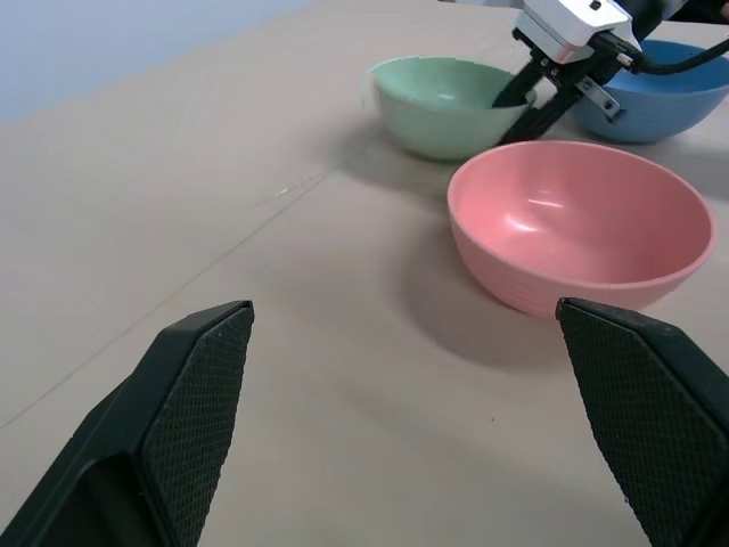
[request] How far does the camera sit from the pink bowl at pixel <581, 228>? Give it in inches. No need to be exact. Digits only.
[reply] 11
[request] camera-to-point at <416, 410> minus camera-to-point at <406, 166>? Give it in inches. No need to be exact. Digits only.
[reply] -6
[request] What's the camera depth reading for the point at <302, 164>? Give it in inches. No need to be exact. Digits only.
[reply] 15
